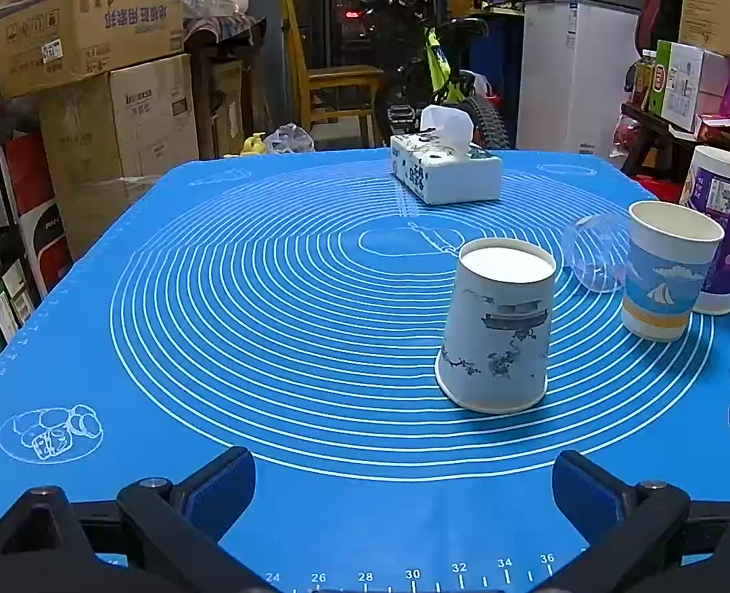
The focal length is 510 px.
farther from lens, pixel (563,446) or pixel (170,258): pixel (170,258)
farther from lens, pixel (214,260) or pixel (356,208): pixel (356,208)
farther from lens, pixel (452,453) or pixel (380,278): pixel (380,278)
